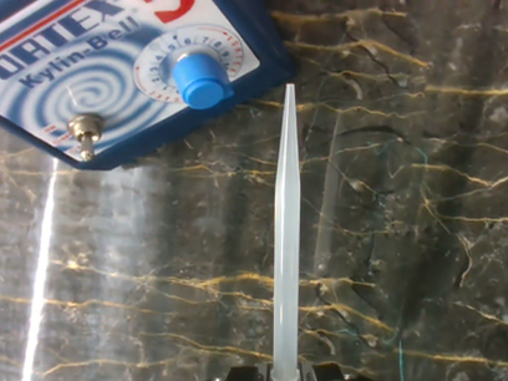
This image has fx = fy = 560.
Input: For the small blue knob, the stationary target, which direction must the blue vortex mixer be moved horizontally in the image?
A: right B: left
Output: A
Input: Given the location of the dial located at column 206, row 39, what camera-frame translation (left/right, up/down, forward/back) would bring the small blue knob located at column 199, row 75 to it?
Output: Right: 0.3 centimetres / up: 1.5 centimetres / forward: 0.0 centimetres
Input: Quick one: the small blue knob narrower than 0.9 centimetres?
A: Yes B: No
Output: B
